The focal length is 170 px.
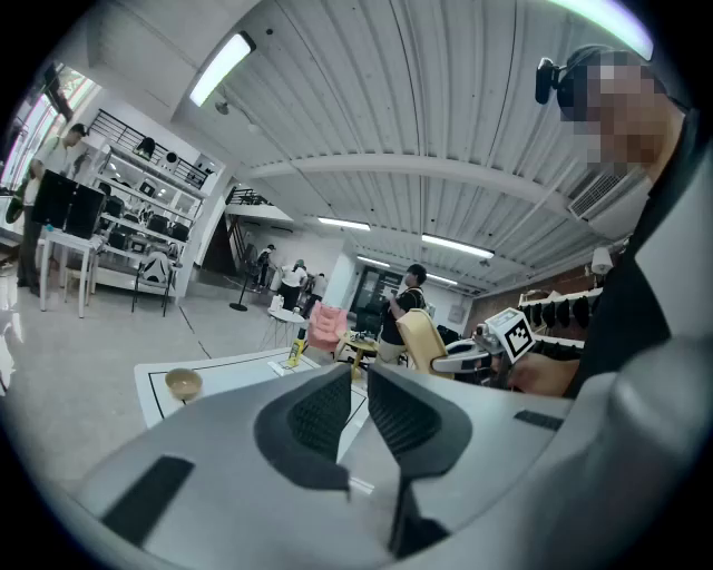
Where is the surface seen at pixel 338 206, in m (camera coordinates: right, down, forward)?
(-0.409, -1.648, 3.358)

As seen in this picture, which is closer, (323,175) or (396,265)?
(323,175)

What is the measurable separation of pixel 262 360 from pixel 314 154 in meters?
2.598

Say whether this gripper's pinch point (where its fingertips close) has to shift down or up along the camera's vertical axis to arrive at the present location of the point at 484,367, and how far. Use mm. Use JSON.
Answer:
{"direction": "down", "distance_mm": 88}

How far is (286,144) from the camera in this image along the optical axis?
1900 millimetres

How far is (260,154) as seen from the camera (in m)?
2.197

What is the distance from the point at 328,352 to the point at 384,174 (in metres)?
2.912

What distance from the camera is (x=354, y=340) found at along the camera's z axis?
181.6 centimetres

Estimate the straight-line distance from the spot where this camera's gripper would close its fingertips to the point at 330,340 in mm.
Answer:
2617

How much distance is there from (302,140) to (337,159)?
565 millimetres

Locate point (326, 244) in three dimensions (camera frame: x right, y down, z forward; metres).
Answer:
(-0.810, -1.065, 4.367)

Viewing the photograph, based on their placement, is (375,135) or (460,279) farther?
(460,279)

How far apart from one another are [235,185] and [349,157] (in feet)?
23.462

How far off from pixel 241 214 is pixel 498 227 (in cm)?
673.6

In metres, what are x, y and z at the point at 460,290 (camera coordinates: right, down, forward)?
(3.148, 0.175, 4.676)

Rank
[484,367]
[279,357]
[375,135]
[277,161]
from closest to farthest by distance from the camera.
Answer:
[484,367]
[279,357]
[375,135]
[277,161]

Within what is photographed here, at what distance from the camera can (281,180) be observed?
115.99 inches

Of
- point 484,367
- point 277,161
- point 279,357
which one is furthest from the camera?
point 277,161

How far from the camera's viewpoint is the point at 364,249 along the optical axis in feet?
16.017

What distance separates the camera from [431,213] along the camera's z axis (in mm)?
2511

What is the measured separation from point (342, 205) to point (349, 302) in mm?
2616

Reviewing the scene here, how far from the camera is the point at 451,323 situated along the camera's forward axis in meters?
4.577

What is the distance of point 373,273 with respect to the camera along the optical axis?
480.9 centimetres

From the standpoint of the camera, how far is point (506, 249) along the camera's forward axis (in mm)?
2579

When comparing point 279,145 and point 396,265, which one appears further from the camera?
point 396,265

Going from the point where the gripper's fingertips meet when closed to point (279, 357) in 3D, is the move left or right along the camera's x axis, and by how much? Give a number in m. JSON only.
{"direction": "left", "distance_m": 0.417}

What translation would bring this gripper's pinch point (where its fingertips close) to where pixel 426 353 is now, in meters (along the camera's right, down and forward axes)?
(0.119, 0.075, 0.177)
